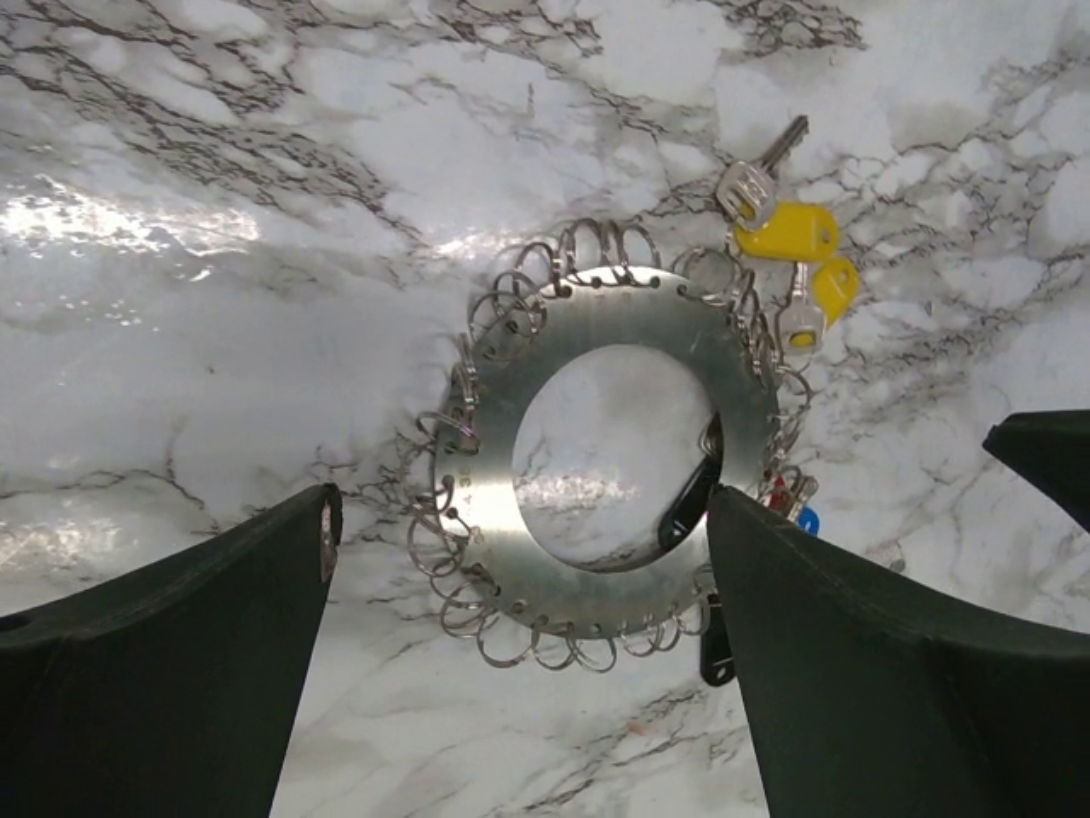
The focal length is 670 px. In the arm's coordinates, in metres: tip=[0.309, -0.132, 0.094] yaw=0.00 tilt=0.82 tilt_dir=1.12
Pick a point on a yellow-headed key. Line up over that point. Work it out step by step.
Yellow-headed key: pixel (801, 234)
Going straight down, the gripper lands at: (428, 440)
Offset right in the image ≈ 0.150 m
Offset up in the image ≈ 0.072 m
Image right, in the arm's axes = (cos(yaw), sin(yaw)) = (cos(0.00), sin(0.00)) = (1.000, 0.000)
Image up, in the arm's axes = (-sin(yaw), cos(yaw)) = (0.000, 1.000)
Move = offset right × image right + offset up × image up = 0.150 × (1.000, 0.000) + 0.072 × (0.000, 1.000) = (0.150, 0.072) m
Target = tip + move = (0.309, -0.132) + (0.150, 0.072) = (0.459, -0.060) m
Length of the move = √(0.150² + 0.072²) = 0.166 m
Lined up to begin with (within 0.02 m)? 0.166 ≥ 0.02, so no
